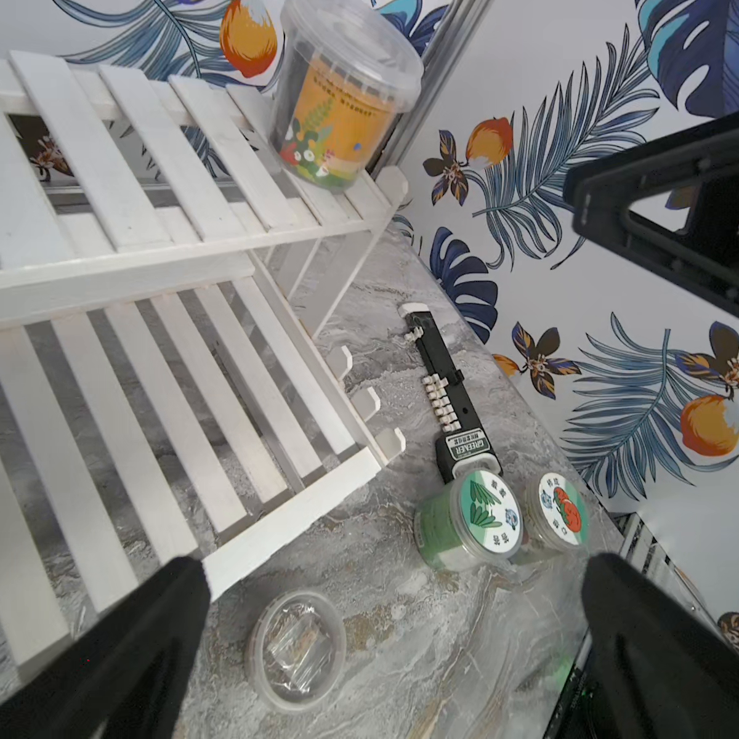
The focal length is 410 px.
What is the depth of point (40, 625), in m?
0.19
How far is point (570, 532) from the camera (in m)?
0.46
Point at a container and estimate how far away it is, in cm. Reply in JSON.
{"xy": [350, 80], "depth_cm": 18.1}
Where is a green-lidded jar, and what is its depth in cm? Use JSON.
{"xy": [468, 527], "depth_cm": 39.7}
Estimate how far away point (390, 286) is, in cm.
65.9
